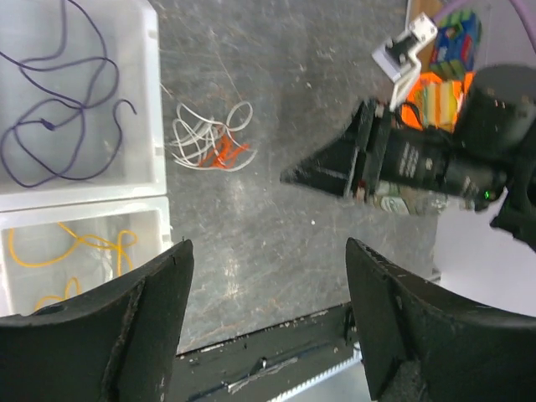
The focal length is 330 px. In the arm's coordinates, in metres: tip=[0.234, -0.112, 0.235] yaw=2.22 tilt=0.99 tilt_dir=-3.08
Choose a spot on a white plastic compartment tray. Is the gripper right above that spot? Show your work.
White plastic compartment tray: pixel (127, 23)
Spot straight below the gripper: (149, 212)
Error right in the image ≈ -0.002 m
Error up in the image ≈ 0.152 m
Image right, in the arm's axes = (cos(yaw), sin(yaw)) = (cos(2.22), sin(2.22)) = (-0.605, 0.797)
Image up, in the arm's axes = (-sin(yaw), cos(yaw)) = (-0.797, -0.605)
Move = error right * image right + error up * image up = -0.002 * (-0.605, 0.797) + 0.152 * (-0.797, -0.605) = (-0.120, -0.094) m
Goal = tip + move = (0.234, -0.112) + (-0.120, -0.094) = (0.114, -0.206) m
Distance to move = sqrt((-0.120)^2 + (-0.094)^2) = 0.152 m
Lined up (within 0.02 m)? 0.152 >= 0.02, so no
